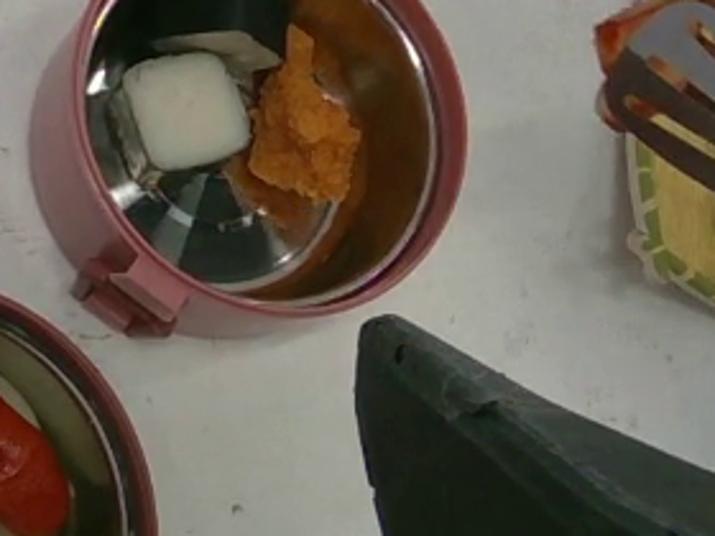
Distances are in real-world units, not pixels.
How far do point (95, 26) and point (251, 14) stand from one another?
0.06m

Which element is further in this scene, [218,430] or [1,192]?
[218,430]

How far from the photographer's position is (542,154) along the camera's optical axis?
0.51 m

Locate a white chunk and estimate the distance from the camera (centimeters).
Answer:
(185, 108), 39.7 centimeters

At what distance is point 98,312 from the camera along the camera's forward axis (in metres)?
0.40

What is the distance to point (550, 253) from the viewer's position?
50.3 cm

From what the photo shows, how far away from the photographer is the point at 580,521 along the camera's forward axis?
0.300ft

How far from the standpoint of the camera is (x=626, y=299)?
1.695 feet

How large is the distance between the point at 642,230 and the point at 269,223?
0.517 ft

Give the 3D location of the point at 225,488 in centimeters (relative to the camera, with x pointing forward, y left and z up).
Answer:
(41.6, 4.9, -8.2)

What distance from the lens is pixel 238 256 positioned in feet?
1.41

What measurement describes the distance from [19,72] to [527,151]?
223 millimetres

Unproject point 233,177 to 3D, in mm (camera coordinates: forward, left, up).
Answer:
(430, 48, 35)

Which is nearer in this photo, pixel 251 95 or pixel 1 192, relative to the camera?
pixel 1 192

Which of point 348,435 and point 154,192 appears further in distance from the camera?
point 348,435

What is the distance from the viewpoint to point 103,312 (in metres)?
0.40

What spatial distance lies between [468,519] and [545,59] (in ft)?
1.40

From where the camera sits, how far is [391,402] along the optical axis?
0.14 meters
